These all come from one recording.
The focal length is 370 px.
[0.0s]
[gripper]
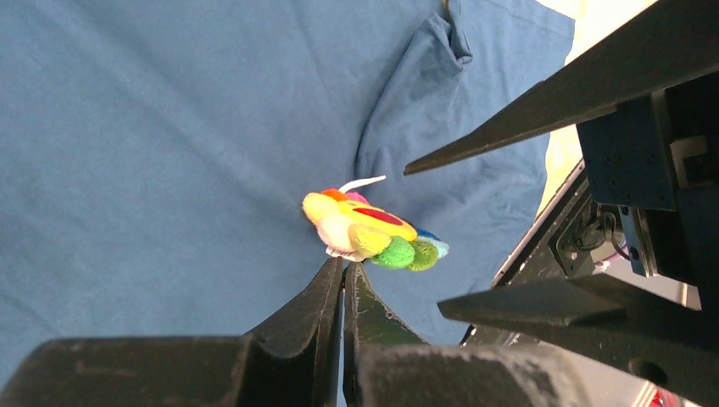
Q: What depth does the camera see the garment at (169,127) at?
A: 0.195m
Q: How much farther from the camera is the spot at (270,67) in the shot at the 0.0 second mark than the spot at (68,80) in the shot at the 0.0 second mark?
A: 0.046m
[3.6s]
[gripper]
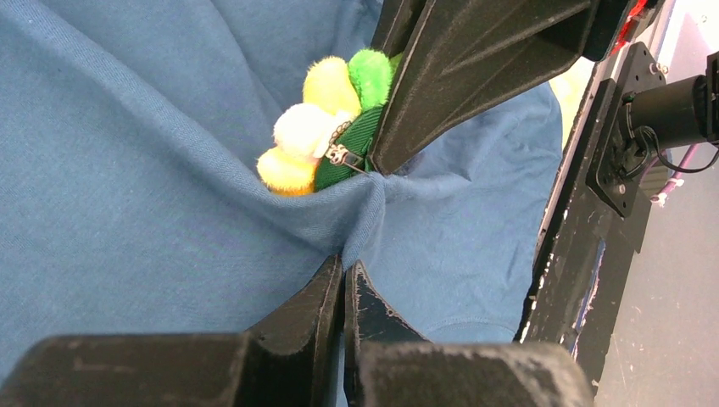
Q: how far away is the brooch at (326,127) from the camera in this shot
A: 0.103m
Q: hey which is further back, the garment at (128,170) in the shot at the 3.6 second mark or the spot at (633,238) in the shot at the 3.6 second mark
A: the spot at (633,238) in the shot at the 3.6 second mark
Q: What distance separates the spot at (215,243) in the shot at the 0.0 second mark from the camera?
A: 0.220m
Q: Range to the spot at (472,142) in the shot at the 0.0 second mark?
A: 0.140m
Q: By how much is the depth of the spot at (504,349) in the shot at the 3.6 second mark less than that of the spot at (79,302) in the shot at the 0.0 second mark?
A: 0.155m
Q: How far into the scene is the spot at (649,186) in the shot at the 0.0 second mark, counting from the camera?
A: 0.124m
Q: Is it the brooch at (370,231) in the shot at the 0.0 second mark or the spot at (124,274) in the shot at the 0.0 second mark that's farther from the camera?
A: the spot at (124,274) in the shot at the 0.0 second mark
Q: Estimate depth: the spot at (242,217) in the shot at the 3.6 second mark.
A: 0.184m
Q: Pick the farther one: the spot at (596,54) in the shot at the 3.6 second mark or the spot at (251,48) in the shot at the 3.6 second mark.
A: the spot at (251,48) in the shot at the 3.6 second mark
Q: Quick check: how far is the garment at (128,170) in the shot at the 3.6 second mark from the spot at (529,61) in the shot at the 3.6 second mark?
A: 0.166m
